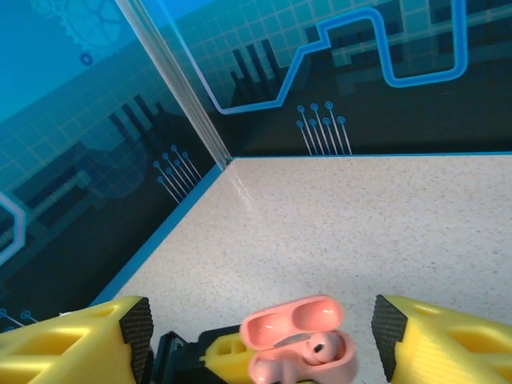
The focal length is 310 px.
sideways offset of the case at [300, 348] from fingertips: Right 0.022 m
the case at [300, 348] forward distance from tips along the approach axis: 0.049 m
